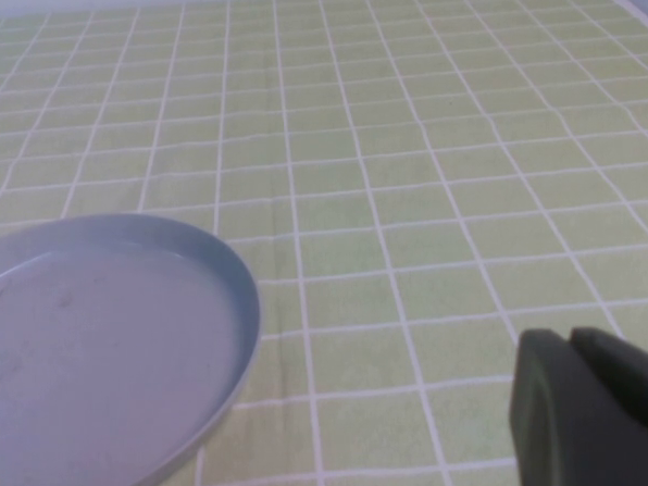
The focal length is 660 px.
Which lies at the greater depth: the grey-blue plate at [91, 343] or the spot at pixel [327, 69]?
The spot at pixel [327, 69]
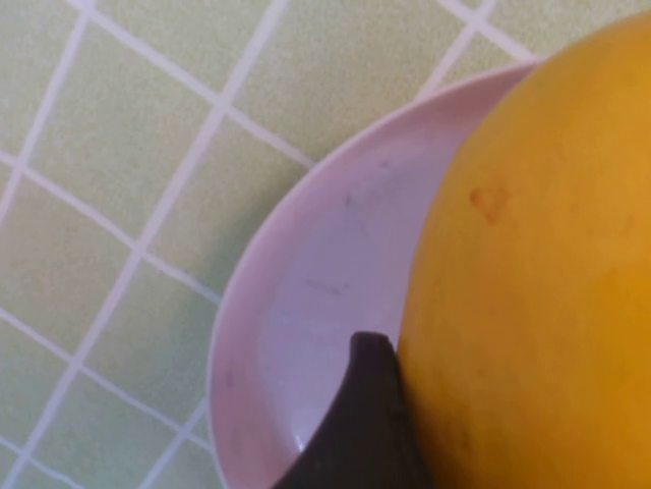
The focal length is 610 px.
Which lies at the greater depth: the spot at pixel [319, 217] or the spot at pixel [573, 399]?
The spot at pixel [319, 217]
